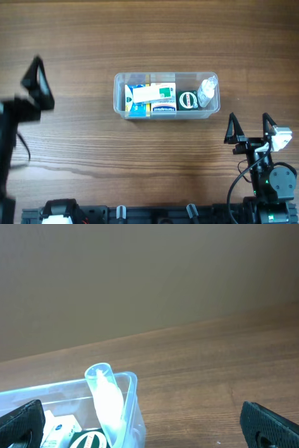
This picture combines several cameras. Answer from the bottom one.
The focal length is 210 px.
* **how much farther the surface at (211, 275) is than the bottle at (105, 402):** 12.4 inches
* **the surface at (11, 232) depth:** 20.5 inches
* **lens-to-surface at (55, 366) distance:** 23.1 inches
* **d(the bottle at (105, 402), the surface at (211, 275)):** 17.6 inches
